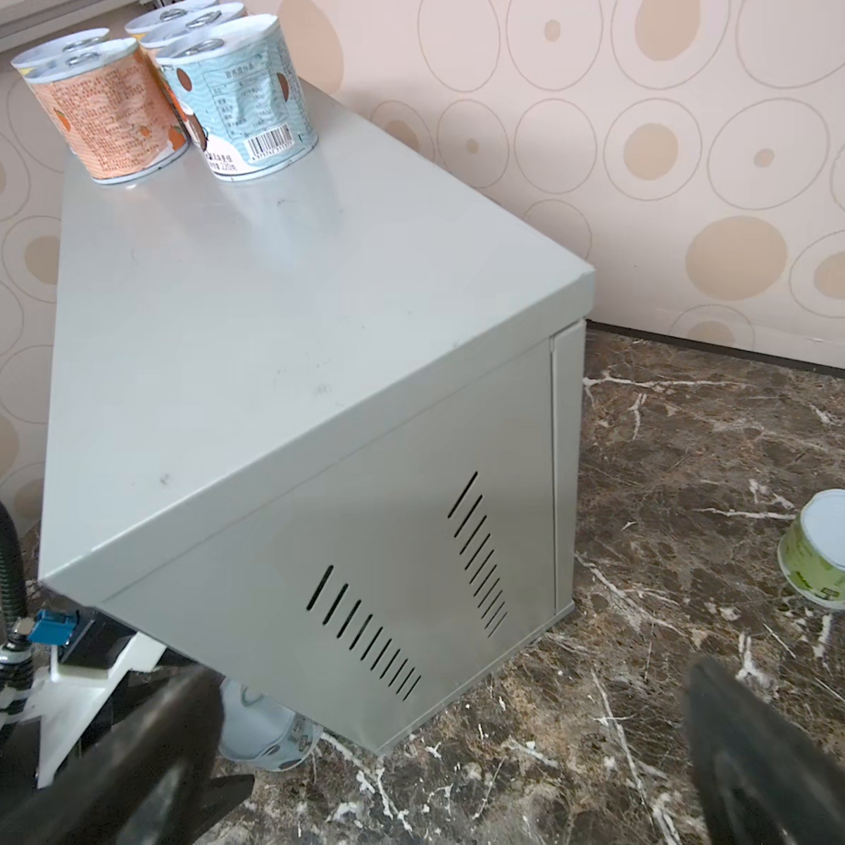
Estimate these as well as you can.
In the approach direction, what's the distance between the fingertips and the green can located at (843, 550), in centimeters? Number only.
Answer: 23.0
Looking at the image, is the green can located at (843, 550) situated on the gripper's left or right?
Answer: right
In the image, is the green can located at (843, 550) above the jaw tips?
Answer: yes
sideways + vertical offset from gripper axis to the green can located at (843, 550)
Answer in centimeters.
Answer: right 32.0 / down 17.4
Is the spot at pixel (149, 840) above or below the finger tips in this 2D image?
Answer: below
